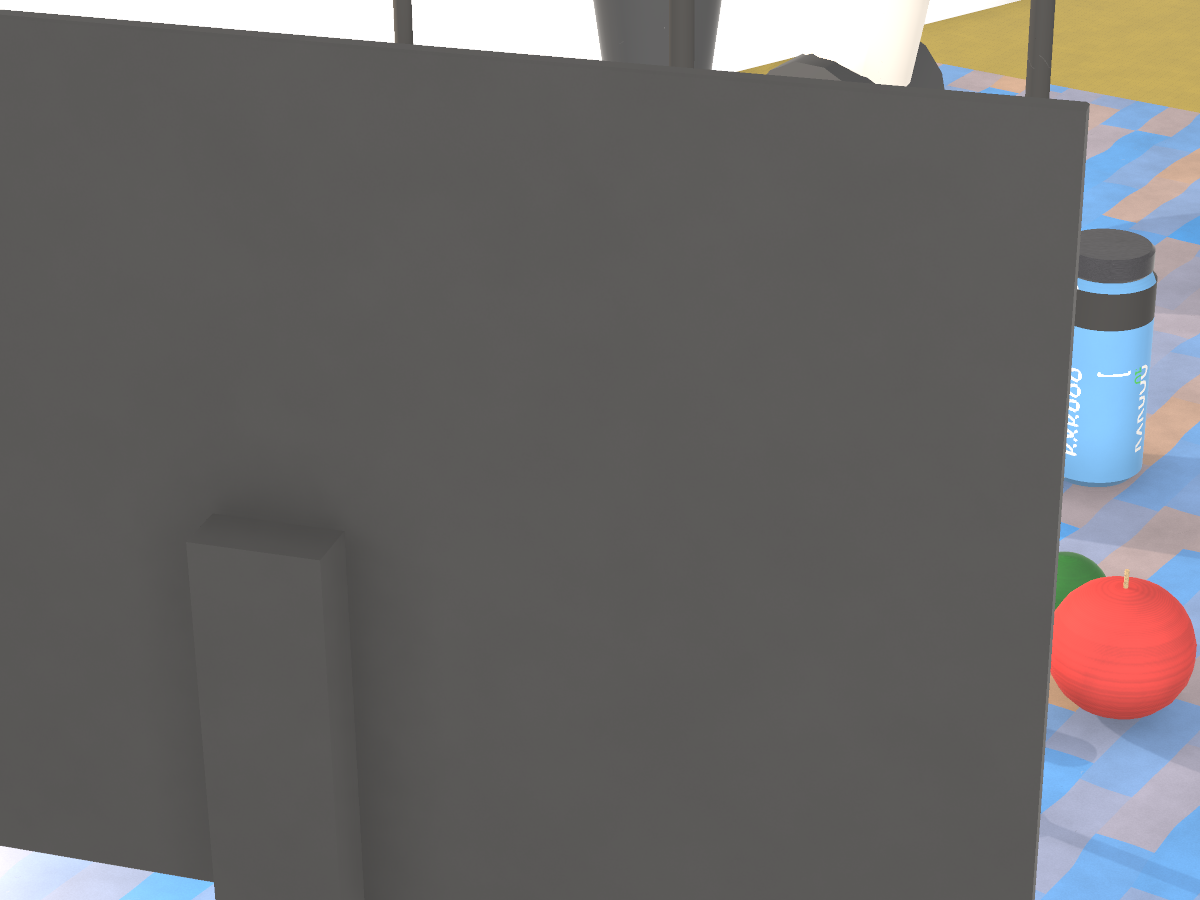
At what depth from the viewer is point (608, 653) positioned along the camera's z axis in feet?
3.55

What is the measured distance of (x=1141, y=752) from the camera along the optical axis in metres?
1.47

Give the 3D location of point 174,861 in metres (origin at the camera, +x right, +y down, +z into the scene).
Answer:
(-0.178, 0.172, 1.188)

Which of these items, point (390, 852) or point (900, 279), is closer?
point (900, 279)

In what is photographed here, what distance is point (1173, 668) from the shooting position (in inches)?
57.59

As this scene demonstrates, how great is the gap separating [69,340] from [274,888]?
23.7cm

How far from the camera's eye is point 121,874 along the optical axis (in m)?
1.38

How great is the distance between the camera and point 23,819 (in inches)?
47.36

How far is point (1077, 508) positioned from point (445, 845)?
2.250 ft

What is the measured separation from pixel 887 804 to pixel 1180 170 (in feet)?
4.19

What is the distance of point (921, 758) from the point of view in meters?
1.06

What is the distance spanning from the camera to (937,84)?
199.1 cm

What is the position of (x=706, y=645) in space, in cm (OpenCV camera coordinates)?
(4.0, 7.4, 106.7)

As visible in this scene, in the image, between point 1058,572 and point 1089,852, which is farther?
point 1058,572

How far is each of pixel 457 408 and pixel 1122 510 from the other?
0.76 m

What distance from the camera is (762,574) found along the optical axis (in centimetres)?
104.7

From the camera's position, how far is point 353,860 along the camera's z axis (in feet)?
3.76

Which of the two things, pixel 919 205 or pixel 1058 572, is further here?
pixel 1058 572

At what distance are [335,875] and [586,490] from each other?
200 millimetres

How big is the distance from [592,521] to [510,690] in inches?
3.37

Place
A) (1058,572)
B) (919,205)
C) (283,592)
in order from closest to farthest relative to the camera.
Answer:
(919,205) < (283,592) < (1058,572)

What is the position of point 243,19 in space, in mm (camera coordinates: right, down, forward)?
(-549, -663, 4369)

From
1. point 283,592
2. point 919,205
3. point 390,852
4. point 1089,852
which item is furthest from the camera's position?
point 1089,852
